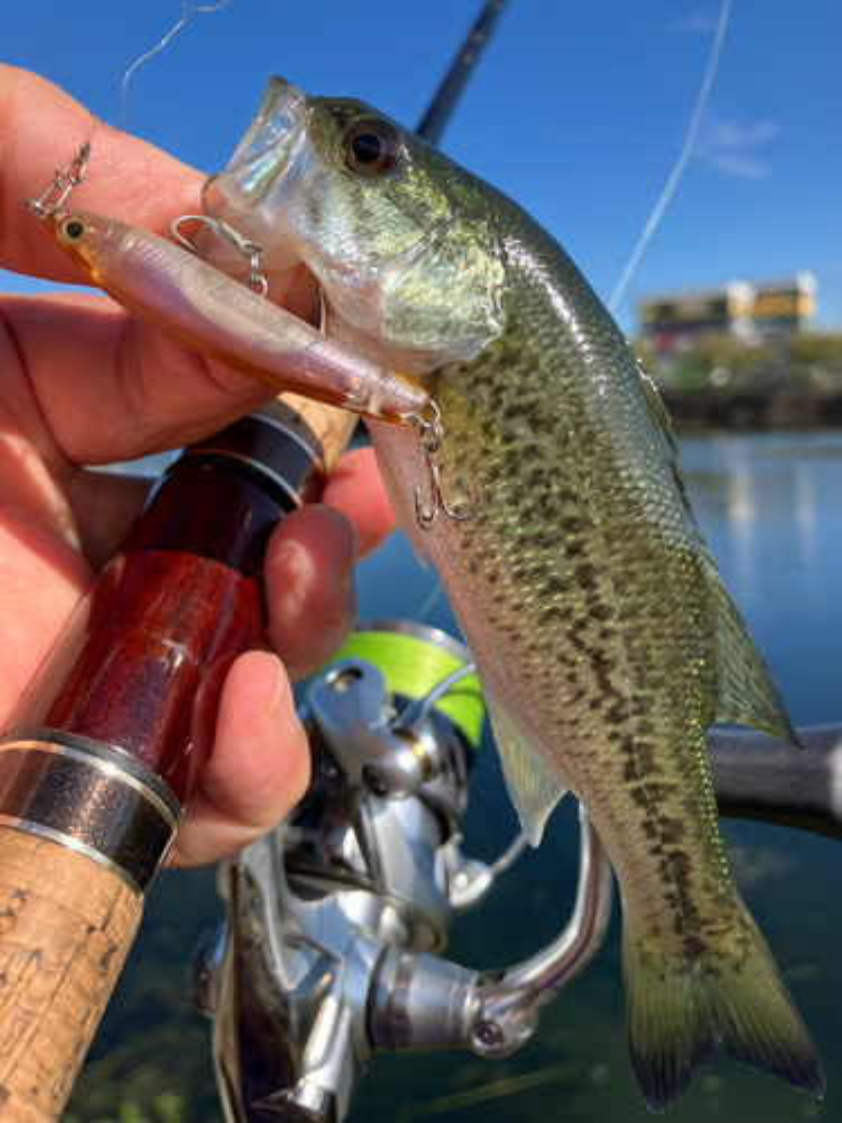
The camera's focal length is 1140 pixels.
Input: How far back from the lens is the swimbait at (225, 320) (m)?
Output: 0.149 m.
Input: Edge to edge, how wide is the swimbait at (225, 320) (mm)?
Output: 10 mm.
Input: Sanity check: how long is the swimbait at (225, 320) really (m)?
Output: 0.055 m.
